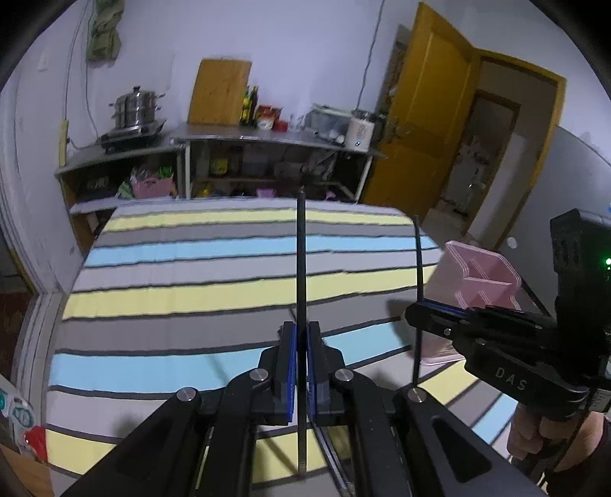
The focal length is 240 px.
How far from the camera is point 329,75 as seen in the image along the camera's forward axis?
1.172m

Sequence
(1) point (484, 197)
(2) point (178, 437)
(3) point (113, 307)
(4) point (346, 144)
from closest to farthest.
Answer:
(2) point (178, 437) → (3) point (113, 307) → (4) point (346, 144) → (1) point (484, 197)

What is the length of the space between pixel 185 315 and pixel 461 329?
0.282 metres

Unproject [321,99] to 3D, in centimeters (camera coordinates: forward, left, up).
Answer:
(128.1, -12.5, 112.8)

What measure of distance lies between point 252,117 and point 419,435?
153.3 cm

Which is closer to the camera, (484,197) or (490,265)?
(490,265)

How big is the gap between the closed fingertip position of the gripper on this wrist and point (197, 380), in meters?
0.157

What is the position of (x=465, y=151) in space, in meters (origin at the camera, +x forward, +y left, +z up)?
(2.629, -2.498, 1.774)

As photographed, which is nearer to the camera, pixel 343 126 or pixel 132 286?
pixel 132 286

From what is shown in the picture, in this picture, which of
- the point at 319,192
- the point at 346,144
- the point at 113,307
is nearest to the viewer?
the point at 113,307

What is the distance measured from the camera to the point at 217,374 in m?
0.218

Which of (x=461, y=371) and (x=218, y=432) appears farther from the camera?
(x=461, y=371)

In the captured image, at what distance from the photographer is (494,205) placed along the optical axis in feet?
6.794

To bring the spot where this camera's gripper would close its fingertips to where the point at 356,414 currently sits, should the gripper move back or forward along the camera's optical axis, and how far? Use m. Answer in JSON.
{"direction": "back", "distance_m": 0.071}

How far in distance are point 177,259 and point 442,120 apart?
188.0 cm

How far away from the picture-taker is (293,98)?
4.040 feet

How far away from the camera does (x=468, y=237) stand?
249.7 centimetres

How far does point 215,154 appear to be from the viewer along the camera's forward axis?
3.980 ft

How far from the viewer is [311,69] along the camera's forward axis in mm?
1111

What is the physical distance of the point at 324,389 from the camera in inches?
2.89

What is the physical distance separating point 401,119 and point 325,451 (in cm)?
162.5

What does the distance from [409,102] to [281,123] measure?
83.8 cm

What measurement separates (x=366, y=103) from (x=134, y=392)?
6.301ft

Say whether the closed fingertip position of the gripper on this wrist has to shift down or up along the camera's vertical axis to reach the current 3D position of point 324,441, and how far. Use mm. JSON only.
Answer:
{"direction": "down", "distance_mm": 137}

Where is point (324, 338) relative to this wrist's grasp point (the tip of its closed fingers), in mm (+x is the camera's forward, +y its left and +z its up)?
(150, -27, -54)

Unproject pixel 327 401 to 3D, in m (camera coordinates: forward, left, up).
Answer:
(0.069, -0.008, -0.045)

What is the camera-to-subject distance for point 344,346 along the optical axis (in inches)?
10.87
